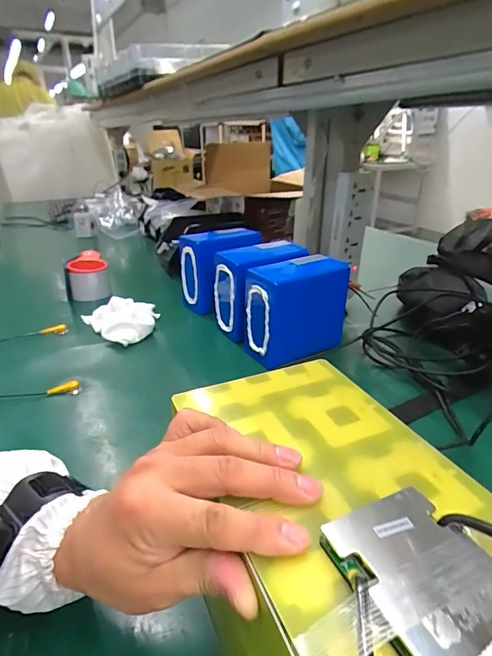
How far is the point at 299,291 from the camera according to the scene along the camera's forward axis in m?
0.566

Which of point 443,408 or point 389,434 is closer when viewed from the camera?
point 389,434

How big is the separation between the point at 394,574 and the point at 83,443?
392mm

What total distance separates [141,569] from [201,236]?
2.187 feet

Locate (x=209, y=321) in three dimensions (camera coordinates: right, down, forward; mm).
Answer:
(-71, -12, 765)

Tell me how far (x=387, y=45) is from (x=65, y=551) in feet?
1.841

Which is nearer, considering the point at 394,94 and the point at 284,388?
the point at 284,388

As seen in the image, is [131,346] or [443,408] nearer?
[443,408]

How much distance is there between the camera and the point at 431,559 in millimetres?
177

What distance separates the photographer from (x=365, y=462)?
246 mm

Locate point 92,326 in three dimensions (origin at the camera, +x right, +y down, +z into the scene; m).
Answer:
(-0.280, -0.003, 0.730)

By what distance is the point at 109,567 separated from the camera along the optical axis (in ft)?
0.657

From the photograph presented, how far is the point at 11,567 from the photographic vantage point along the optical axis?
237 mm

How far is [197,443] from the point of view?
0.760 feet

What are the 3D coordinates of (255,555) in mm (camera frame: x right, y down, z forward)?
(4, 107, 189)

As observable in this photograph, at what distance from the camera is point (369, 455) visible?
25.2cm

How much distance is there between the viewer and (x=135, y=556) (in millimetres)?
198

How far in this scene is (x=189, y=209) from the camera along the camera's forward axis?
142.2 cm

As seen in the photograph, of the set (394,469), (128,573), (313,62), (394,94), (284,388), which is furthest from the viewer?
(313,62)

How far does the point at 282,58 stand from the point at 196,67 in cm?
34.9

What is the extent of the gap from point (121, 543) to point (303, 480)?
3.85 inches

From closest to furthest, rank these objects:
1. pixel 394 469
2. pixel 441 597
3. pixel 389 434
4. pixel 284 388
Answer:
pixel 441 597
pixel 394 469
pixel 389 434
pixel 284 388

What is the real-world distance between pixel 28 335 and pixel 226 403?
0.539 m
